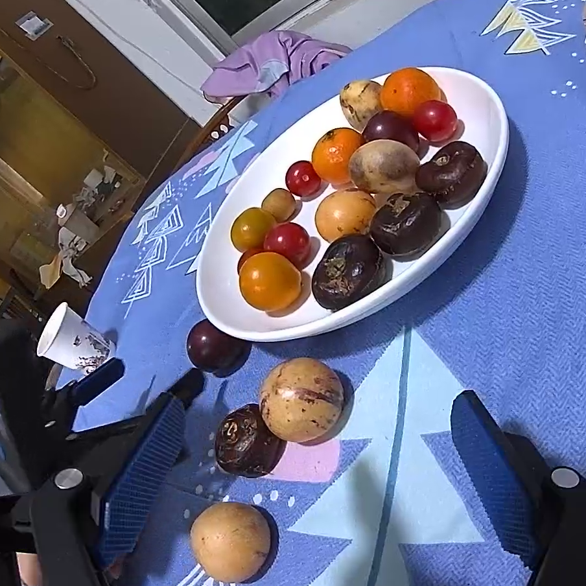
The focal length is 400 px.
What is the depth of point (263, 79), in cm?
100.8
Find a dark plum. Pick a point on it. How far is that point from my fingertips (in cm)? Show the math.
Where the fingertips would meet: at (322, 401), depth ≈ 12.9 cm
Dark plum: at (215, 347), depth ≈ 26.4 cm
Ahead = object depth − fingertip depth = 26.4 − 12.9 = 13.5 cm
Right of the fingertips ≈ -7.2 cm
Down from the fingertips ≈ 0.2 cm
Total distance = √(ahead² + right² + down²) = √(13.5² + (-7.2)² + 0.2²) = 15.3 cm
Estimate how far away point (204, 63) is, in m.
1.254
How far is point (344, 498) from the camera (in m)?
0.173
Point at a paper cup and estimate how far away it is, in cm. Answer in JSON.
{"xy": [74, 345], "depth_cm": 39.1}
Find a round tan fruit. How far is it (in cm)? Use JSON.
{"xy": [231, 541], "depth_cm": 16.5}
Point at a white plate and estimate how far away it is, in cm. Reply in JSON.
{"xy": [473, 212], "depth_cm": 17.3}
